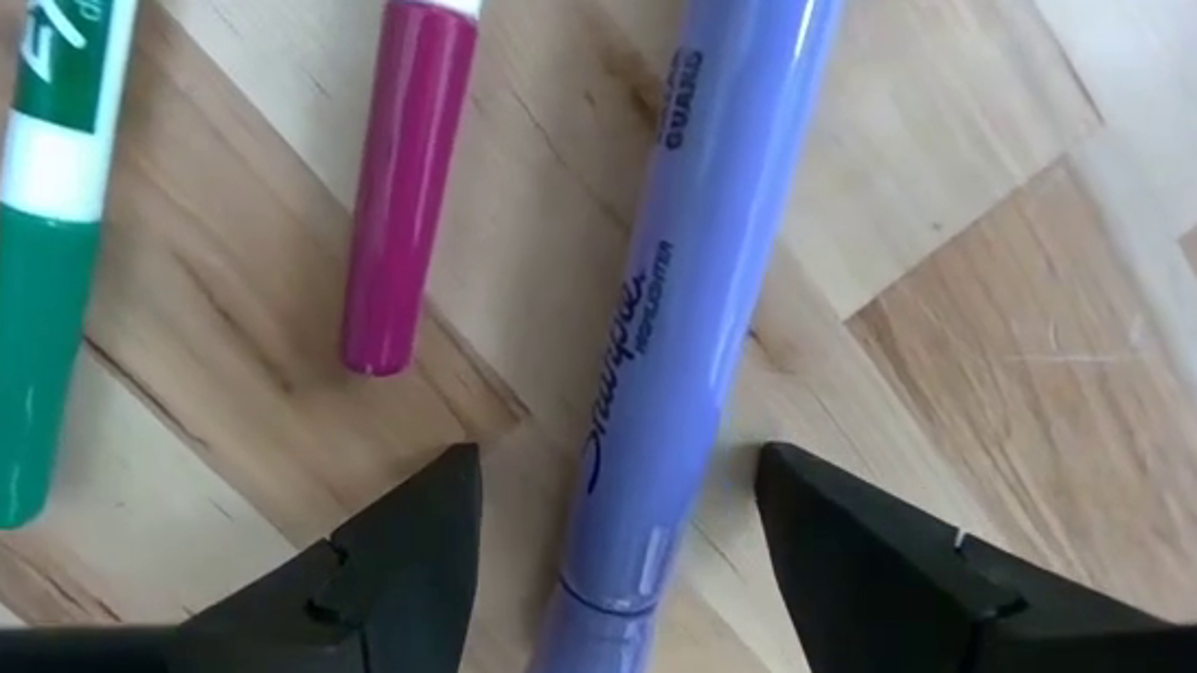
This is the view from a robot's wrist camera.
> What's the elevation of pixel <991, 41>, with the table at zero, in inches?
Relative to the table, the height of pixel <991, 41> is 0.0 inches.
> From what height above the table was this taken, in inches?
The lens's height over the table is 3.6 inches.
